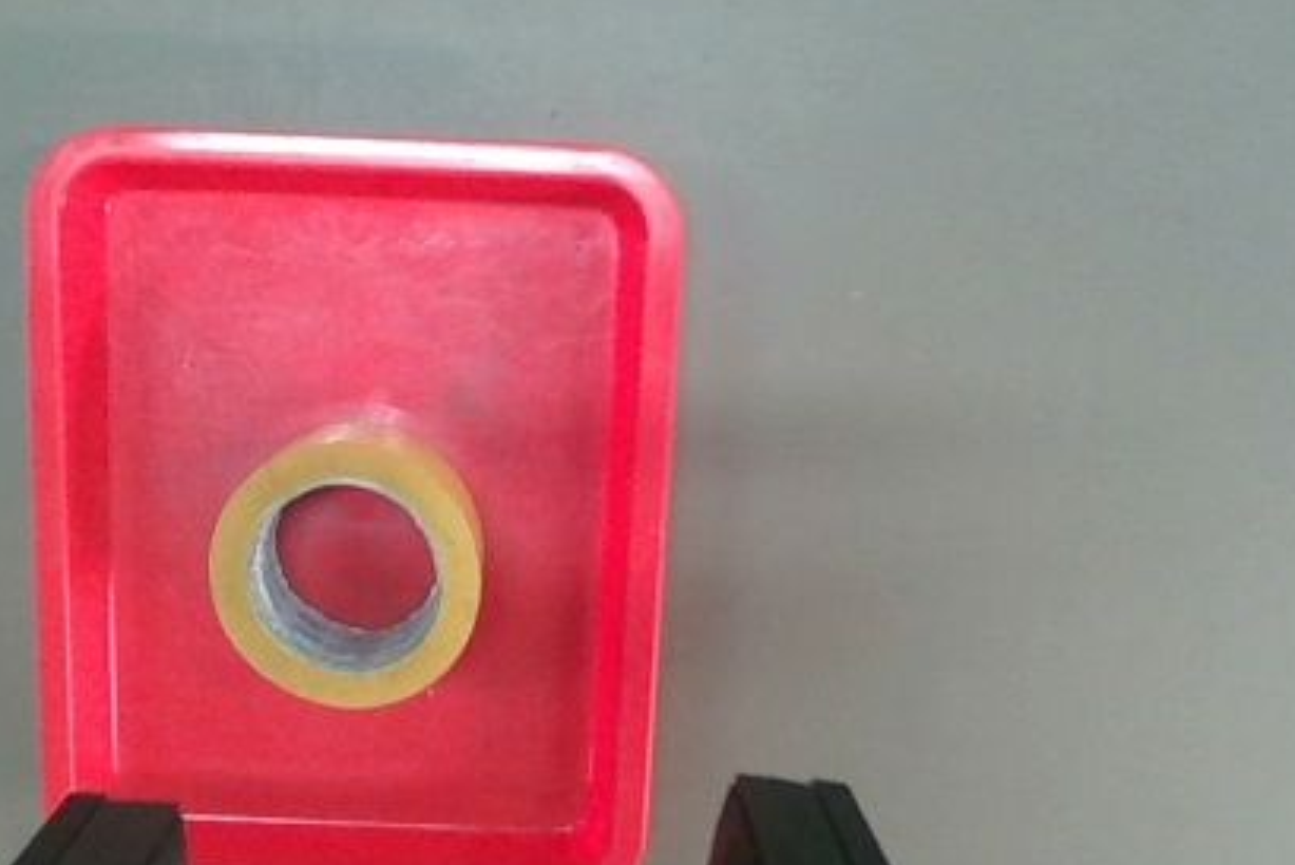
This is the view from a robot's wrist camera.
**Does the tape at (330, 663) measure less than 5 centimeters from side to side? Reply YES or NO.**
NO.

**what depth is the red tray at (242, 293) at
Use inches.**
It's about 20.8 inches away.

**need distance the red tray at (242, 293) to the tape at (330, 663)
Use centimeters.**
About 16.2 centimeters.

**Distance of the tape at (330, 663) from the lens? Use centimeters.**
51.1 centimeters from the camera.

